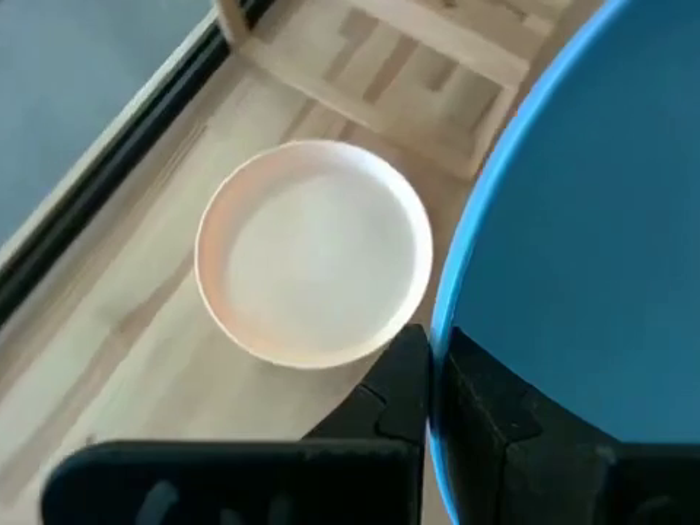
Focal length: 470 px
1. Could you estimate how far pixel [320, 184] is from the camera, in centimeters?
41.0 cm
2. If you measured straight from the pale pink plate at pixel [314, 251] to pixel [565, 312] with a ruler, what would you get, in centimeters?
29.1 cm
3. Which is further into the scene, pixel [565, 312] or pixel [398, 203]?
Pixel [398, 203]
